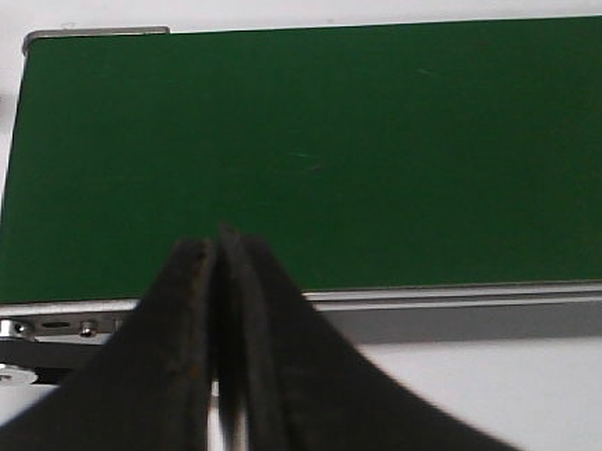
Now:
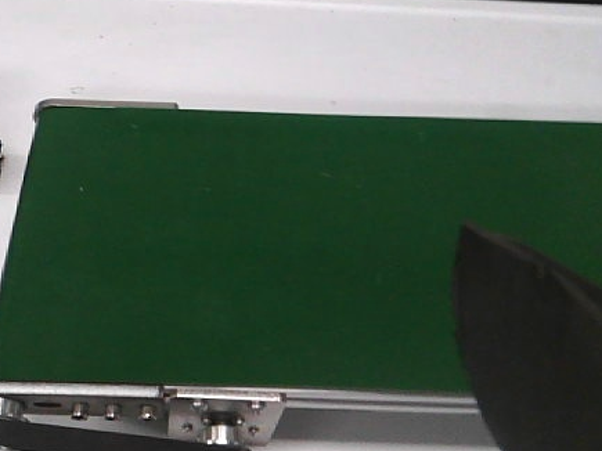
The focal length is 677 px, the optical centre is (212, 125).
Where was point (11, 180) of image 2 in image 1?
[7, 119]
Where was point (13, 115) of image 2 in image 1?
[4, 55]
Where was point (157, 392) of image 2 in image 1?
hidden
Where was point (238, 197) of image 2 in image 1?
[236, 115]
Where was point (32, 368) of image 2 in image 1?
[37, 291]
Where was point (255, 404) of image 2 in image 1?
hidden
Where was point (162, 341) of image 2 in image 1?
[166, 258]
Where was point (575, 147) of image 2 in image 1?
[580, 43]
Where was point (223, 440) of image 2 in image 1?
hidden
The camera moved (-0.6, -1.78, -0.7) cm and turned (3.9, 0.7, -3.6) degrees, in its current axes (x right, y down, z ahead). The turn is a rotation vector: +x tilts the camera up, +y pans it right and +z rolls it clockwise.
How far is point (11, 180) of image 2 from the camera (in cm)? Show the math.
Same point in image 1: (7, 119)
Lens distortion: small
With the camera's turn undone = (7, 119) rotated by (-3.9, -0.7, 3.6) degrees = (-3, 152)
Parallax in y = 152 - 180 = -28 px
Pixels from centre = 152 - 125 = 27 px
Depth = (focal length * move down - pixels from centre * move ahead) / parallax = (677 * (-1.78) - 27 * (-0.7)) / (-28) = (-1205.06 - (-18.9)) / (-28) = -1186.16 / (-28) = 42.4 cm
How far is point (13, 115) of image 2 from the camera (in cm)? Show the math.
Same point in image 1: (4, 55)
Lens distortion: small
With the camera's turn undone = (4, 55) rotated by (-3.9, -0.7, 3.6) degrees = (-1, 88)
Parallax in y = 88 - 115 = -27 px
Pixels from centre = 88 - 125 = -37 px
Depth = (focal length * move down - pixels from centre * move ahead) / parallax = (677 * (-1.78) - (-37) * (-0.7)) / (-27) = (-1205.06 - 25.9) / (-27) = -1230.96 / (-27) = 45.6 cm
